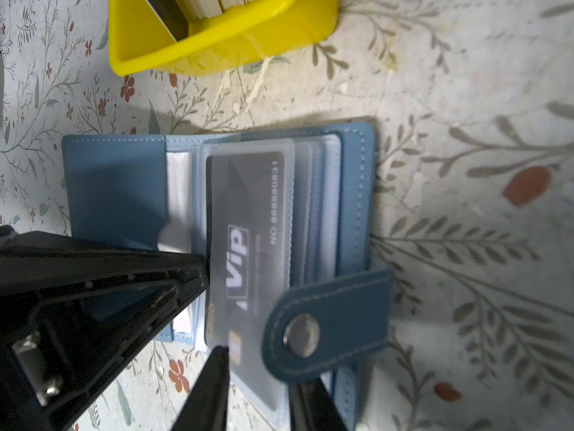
Operator: The yellow tray near (218, 44) — how far ahead of the fingertips along the approach axis, in cm? Leave out the unit.
Robot: 4.4
Operator: What is the two-direction offset between the gripper axis and the yellow tray near (218, 44), in cm? Leave out the unit. Use signs: + is right and down.
Robot: (-1.5, -8.8)
